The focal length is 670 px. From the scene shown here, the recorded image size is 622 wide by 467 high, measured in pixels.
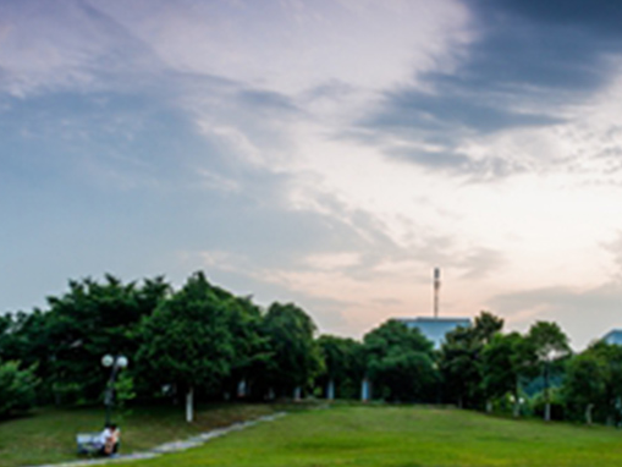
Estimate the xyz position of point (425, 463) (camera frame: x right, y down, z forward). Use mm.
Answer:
(4669, 9331, 27157)

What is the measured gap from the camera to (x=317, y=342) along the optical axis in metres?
79.9

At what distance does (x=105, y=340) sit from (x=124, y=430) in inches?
622

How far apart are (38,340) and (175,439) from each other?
24723 mm

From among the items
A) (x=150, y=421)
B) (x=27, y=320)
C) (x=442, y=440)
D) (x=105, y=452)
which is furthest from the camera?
(x=27, y=320)

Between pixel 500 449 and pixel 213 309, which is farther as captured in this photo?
pixel 213 309

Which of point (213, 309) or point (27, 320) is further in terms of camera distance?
point (27, 320)

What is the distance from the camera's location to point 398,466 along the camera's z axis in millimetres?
26371

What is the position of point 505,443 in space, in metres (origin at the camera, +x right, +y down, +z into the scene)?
(11.70, 12.63, 39.90)

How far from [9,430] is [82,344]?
17.3 meters

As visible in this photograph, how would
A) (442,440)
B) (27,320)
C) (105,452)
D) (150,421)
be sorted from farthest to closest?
(27,320) > (150,421) > (442,440) > (105,452)

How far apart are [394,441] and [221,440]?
1051 centimetres

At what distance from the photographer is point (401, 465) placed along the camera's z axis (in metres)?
26.7

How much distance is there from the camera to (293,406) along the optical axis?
72.0 m

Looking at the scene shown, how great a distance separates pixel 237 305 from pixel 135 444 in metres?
27.1

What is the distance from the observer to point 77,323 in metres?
60.0

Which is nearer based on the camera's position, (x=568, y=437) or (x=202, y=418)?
(x=568, y=437)

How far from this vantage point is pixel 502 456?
101 ft

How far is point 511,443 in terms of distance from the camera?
39.9 meters

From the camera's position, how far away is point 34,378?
5860 centimetres

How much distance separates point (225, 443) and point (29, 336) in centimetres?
3070

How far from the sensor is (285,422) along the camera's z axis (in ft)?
179

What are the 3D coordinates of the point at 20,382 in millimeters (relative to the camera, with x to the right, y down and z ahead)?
(-16280, 8364, 39902)
